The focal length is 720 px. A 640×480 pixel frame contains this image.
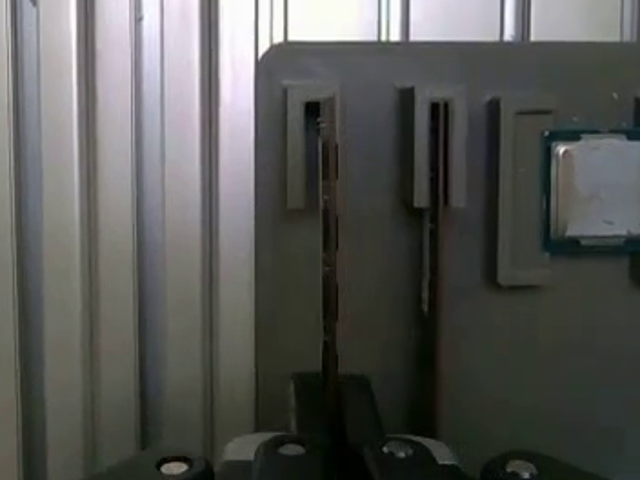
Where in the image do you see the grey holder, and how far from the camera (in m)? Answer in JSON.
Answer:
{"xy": [513, 366], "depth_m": 0.237}

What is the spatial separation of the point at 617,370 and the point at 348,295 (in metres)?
0.091

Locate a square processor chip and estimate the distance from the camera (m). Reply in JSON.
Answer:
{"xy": [602, 190], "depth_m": 0.218}

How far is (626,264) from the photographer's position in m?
0.234

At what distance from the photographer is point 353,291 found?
22.7 cm

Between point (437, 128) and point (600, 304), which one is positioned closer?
point (437, 128)

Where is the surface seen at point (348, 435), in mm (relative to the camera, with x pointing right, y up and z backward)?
(5, -33, -127)

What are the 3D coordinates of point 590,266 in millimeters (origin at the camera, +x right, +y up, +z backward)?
(85, -8, -234)

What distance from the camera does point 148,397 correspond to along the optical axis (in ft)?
0.788

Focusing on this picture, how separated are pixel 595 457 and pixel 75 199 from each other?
188mm

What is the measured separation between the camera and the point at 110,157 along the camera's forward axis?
226mm

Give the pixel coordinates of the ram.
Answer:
[326,257]

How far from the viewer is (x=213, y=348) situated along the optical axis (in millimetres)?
239

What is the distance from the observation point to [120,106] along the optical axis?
223 millimetres

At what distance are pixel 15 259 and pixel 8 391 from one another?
0.146ft

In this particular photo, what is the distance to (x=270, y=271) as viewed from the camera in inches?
9.02

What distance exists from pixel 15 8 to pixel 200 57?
0.061 meters

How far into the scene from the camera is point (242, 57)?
223mm

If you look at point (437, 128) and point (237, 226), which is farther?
point (237, 226)

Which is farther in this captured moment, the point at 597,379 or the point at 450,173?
the point at 597,379
